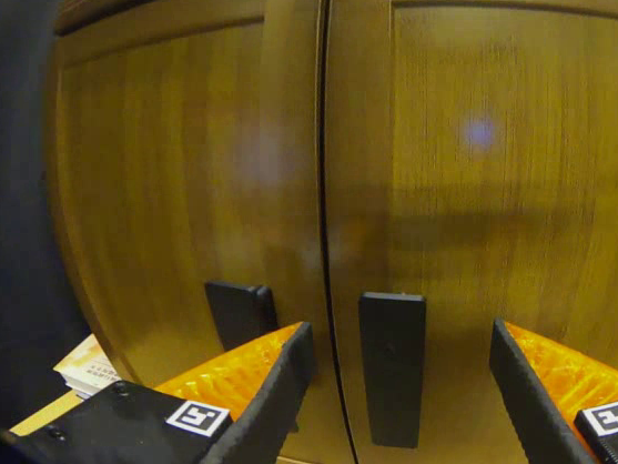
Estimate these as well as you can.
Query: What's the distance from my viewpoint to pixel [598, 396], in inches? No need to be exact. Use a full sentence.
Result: In this image, the depth of pixel [598, 396] is roughly 3in.
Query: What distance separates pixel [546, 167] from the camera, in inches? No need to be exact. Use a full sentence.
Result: Looking through the camera, pixel [546, 167] is about 5in away.
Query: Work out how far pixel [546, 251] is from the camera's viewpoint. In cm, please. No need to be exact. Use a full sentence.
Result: The range from the camera to pixel [546, 251] is 14cm.
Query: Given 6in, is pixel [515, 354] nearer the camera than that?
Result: Yes.
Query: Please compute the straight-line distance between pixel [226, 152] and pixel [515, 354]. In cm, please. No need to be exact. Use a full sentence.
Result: As the crow flies, pixel [226, 152] to pixel [515, 354] is 17cm.
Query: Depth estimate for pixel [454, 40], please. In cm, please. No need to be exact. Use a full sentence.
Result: Pixel [454, 40] lies at roughly 12cm from the camera.
